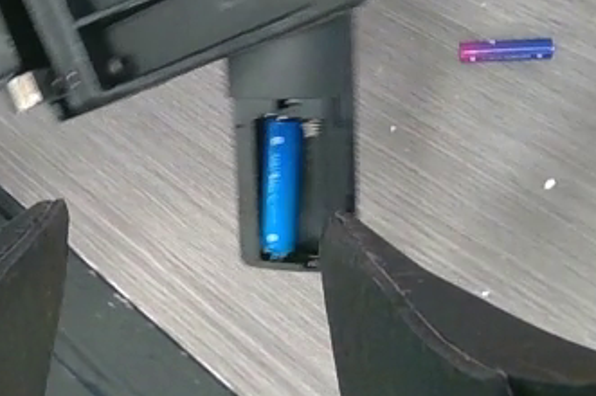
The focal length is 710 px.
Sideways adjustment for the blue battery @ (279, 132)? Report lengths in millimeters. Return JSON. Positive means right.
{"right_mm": 25}

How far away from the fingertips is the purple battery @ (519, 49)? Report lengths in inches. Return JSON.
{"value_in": 10.1}

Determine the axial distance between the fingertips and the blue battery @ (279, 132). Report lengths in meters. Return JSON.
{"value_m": 0.054}

